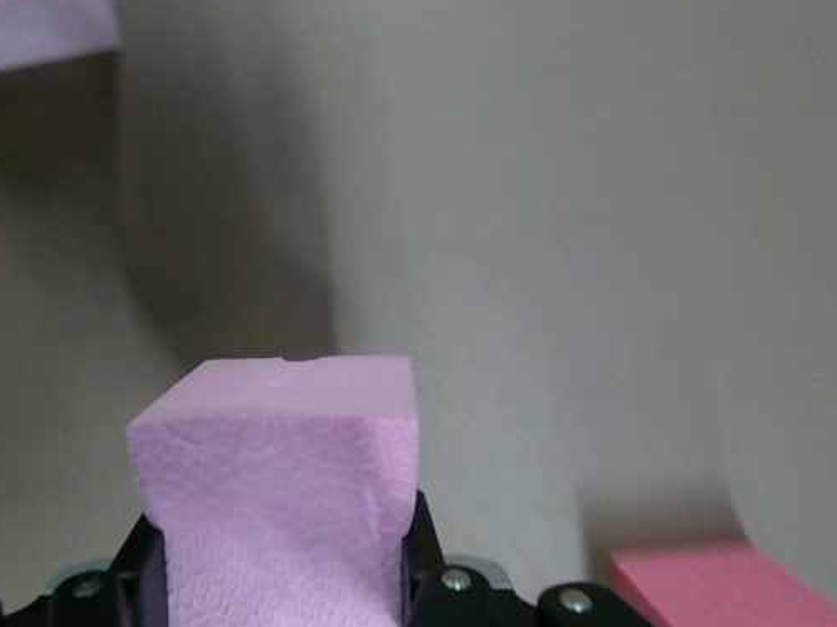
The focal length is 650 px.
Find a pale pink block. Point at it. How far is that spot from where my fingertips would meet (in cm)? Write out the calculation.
Where the fingertips would meet: pixel (288, 518), depth ≈ 16.4 cm
Pale pink block: pixel (278, 464), depth ≈ 13.0 cm
Forward = object depth - fingertip depth = 13.0 - 16.4 = -3.4 cm
Right of the fingertips ≈ 0.0 cm
Down from the fingertips ≈ -2.3 cm
Distance = √(forward² + right² + down²) = √((-3.4)² + 0.0² + (-2.3)²) = 4.1 cm
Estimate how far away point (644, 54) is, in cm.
25.4
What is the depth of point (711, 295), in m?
0.260
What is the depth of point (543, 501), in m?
0.266
